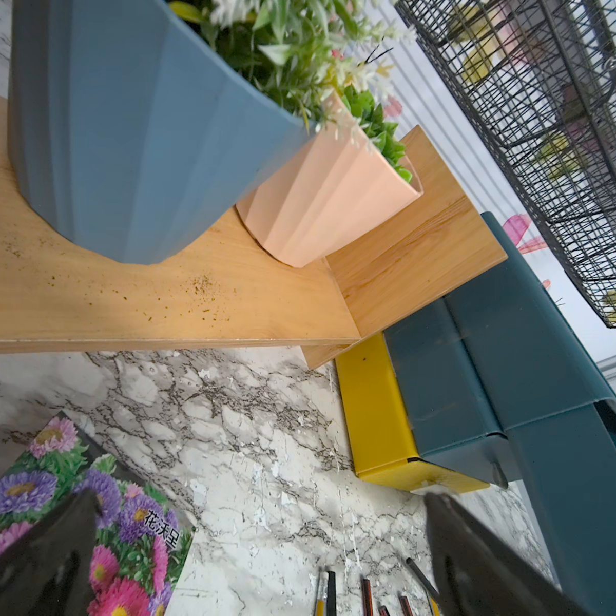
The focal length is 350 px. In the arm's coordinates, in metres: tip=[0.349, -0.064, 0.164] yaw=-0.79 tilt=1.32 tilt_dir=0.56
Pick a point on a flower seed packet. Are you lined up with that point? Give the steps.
Flower seed packet: pixel (63, 465)
Where the gripper would land if it went straight down: (66, 584)
Gap right in the image ≈ -0.025 m
Gap up in the image ≈ 0.044 m
Image right, in the arm's axes = (cos(yaw), sin(yaw)) = (cos(-0.79), sin(-0.79)) = (0.704, -0.710)
Image up, in the arm's axes = (-sin(yaw), cos(yaw)) = (0.710, 0.704)
Move = gap right × image right + gap up × image up = -0.025 × (0.704, -0.710) + 0.044 × (0.710, 0.704) = (0.014, 0.049) m
Target = tip + move = (0.349, -0.064) + (0.014, 0.049) = (0.363, -0.015) m
Distance to move = √(0.014² + 0.049²) = 0.051 m
Lined up (within 0.02 m)? 0.051 ≥ 0.02, so no
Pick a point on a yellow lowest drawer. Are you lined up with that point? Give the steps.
Yellow lowest drawer: pixel (388, 463)
Where the gripper would land if it went straight down: (66, 584)
Gap right in the image ≈ 0.254 m
Gap up in the image ≈ 0.109 m
Image right, in the arm's axes = (cos(yaw), sin(yaw)) = (cos(-0.79), sin(-0.79)) = (0.704, -0.710)
Image up, in the arm's axes = (-sin(yaw), cos(yaw)) = (0.710, 0.704)
Move = gap right × image right + gap up × image up = 0.254 × (0.704, -0.710) + 0.109 × (0.710, 0.704) = (0.256, -0.104) m
Target = tip + move = (0.349, -0.064) + (0.256, -0.104) = (0.605, -0.168) m
Distance to move = √(0.256² + (-0.104)²) = 0.276 m
Lined up (within 0.02 m)? 0.276 ≥ 0.02, so no
